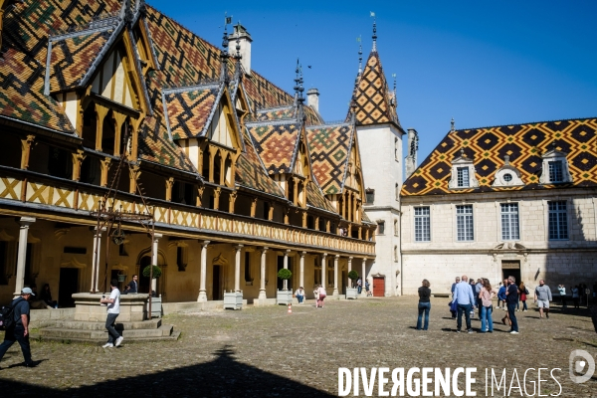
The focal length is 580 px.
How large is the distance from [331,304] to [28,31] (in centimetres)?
1779

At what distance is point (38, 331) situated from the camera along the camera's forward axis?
13.2m

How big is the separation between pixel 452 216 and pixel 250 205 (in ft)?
66.0

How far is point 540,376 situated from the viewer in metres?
8.72

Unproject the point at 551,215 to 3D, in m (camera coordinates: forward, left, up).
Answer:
(40.84, -17.77, -1.15)

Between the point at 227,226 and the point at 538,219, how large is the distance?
2586cm

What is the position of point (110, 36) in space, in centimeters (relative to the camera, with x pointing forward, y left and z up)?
(1909, 615, 534)

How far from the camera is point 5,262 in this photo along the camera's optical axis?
17.0 metres

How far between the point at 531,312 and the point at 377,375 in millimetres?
18767

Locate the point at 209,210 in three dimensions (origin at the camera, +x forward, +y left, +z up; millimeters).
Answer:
(23188, 3549, -456)

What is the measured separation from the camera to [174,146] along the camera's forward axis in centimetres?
2353

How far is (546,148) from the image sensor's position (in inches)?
1708

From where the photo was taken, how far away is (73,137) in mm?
16984

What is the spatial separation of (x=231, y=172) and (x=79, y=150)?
27.9 feet

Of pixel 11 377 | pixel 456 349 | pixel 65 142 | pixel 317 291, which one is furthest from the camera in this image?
pixel 317 291

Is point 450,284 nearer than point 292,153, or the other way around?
point 292,153

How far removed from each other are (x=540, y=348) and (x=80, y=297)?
32.3 ft

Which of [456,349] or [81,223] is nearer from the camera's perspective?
[456,349]

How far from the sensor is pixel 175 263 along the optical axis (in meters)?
23.9

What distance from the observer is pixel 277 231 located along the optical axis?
94.3 ft

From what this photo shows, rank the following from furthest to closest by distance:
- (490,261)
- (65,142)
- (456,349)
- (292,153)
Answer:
(490,261) → (292,153) → (65,142) → (456,349)

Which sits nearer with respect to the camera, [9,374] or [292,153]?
[9,374]

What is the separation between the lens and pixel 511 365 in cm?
966
